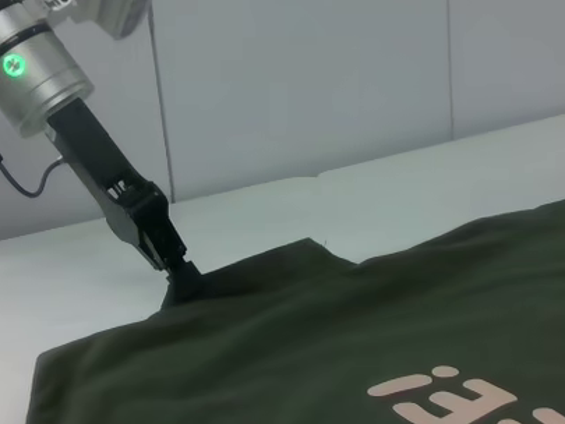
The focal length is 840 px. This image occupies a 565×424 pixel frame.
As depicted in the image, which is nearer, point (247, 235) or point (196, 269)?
point (196, 269)

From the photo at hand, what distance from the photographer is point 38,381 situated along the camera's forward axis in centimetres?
46.4

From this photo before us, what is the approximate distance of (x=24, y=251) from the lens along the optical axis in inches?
29.89

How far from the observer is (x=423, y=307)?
534 millimetres

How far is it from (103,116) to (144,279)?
267 millimetres

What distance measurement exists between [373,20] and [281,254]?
1.462ft

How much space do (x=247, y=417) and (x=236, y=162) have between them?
0.547 m

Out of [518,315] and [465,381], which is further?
[518,315]

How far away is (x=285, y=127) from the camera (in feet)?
3.157

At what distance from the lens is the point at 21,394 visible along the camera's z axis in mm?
479

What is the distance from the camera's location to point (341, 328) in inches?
20.18

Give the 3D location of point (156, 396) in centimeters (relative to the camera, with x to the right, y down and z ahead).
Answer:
(-6.6, 9.7, 44.4)

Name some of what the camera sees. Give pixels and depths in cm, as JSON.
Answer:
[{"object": "pale wall", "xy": [355, 28], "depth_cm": 98.2}, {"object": "shirt", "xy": [424, 322], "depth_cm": 51.1}]

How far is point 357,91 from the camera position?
1.000 meters

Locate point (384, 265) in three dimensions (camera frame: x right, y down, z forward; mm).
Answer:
(72, 38, 601)

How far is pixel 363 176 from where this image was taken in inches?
36.18

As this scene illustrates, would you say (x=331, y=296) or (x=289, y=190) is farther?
(x=289, y=190)
